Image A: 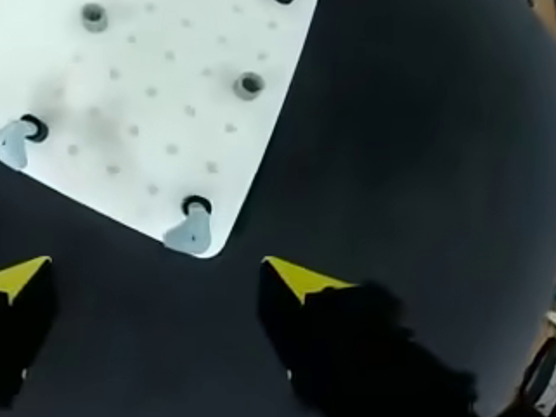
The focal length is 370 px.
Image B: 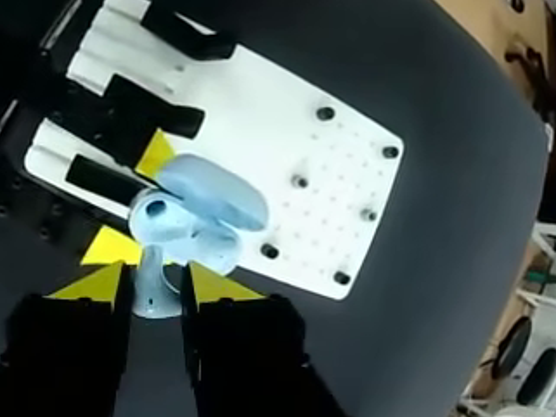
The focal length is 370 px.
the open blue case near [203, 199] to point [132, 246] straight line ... 4 centimetres
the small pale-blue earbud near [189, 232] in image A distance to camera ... 13 centimetres
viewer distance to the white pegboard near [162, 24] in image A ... 16 centimetres
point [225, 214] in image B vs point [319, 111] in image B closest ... point [225, 214] in image B
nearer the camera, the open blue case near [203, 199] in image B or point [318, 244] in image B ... the open blue case near [203, 199] in image B
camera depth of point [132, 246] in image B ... 14 centimetres
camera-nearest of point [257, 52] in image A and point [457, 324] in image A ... point [257, 52] in image A
